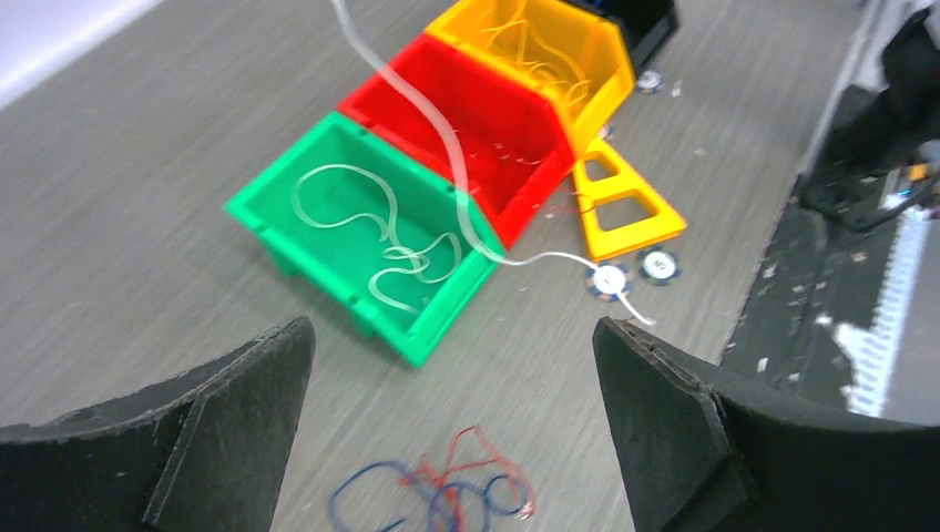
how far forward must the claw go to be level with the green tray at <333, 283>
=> 12.1 cm
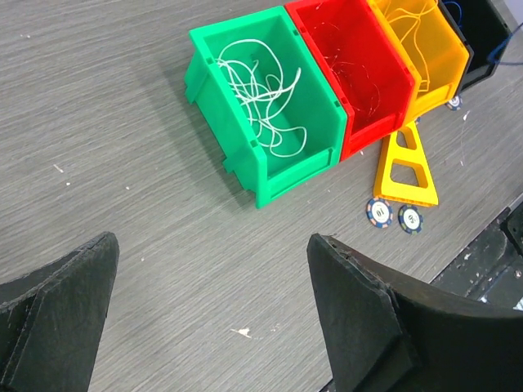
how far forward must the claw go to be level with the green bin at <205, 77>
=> 23.4 cm
